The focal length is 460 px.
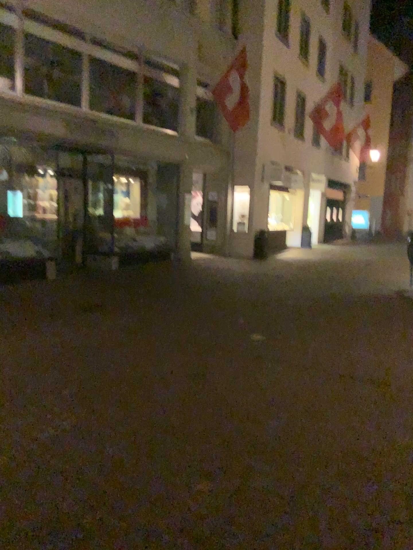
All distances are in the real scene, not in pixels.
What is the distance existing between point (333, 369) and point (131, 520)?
2670 millimetres

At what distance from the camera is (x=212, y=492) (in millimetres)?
2566

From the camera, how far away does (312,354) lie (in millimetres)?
4938

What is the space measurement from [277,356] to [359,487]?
240 centimetres

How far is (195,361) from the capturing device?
492 cm

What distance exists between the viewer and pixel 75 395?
4109mm

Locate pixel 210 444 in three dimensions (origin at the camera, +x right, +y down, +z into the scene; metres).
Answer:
(0.04, 1.19, 3.09)

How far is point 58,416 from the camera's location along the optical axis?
3666 mm

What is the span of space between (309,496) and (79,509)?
1249mm

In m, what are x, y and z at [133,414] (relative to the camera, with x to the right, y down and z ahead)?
(-0.58, 1.16, 3.64)

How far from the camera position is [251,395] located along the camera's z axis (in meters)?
3.92

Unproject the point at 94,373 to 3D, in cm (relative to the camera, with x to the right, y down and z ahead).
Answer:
(-113, 107, 466)

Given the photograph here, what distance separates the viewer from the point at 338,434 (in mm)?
3160

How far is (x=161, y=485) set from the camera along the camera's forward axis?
2.65 metres

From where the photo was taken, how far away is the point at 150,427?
11.1 feet
